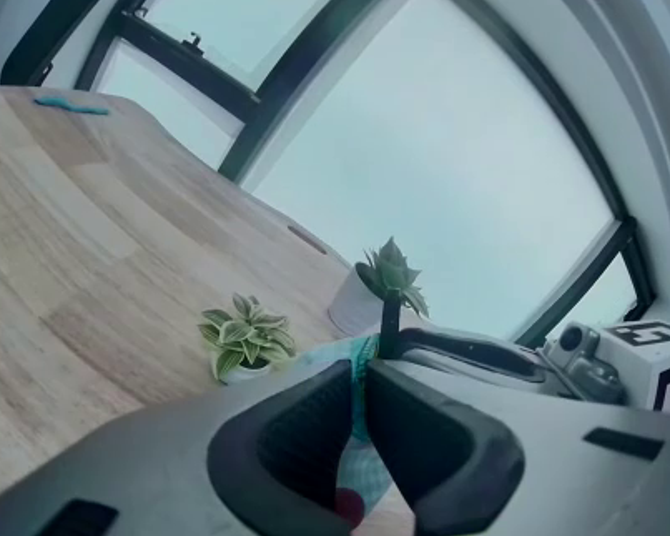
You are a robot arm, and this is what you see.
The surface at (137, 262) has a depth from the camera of 26 cm.
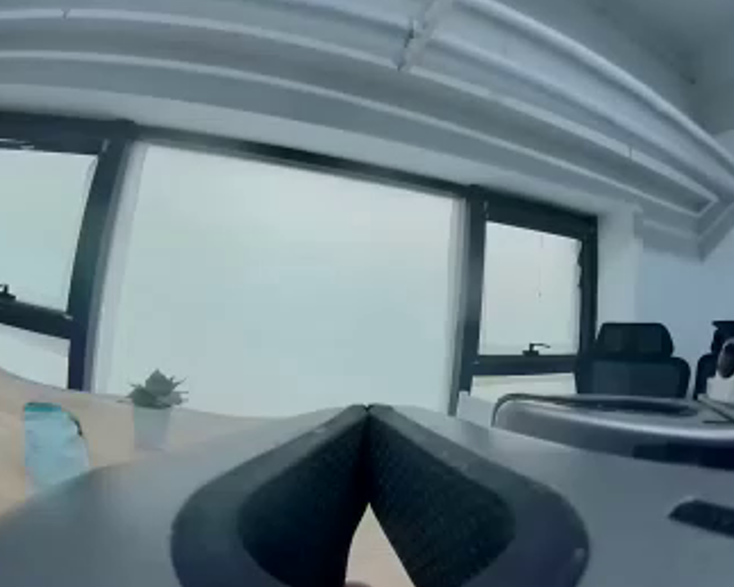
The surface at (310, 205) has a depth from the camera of 149 cm.
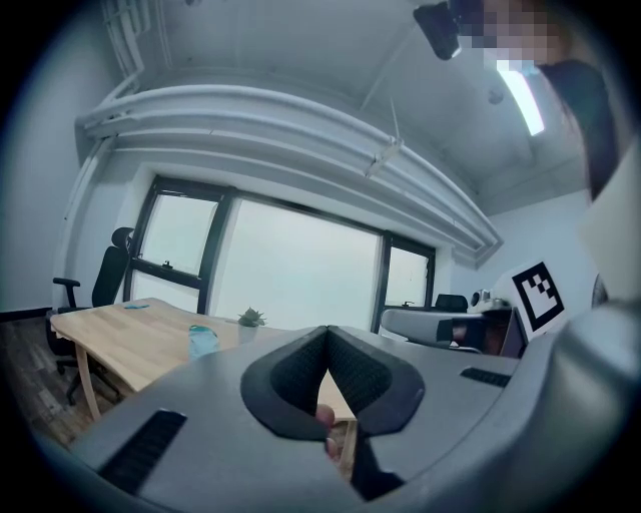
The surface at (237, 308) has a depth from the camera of 120 cm.
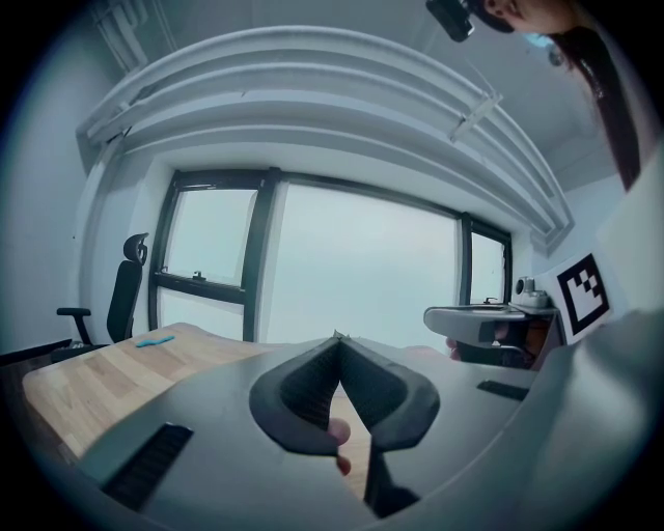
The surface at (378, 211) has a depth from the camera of 114 cm.
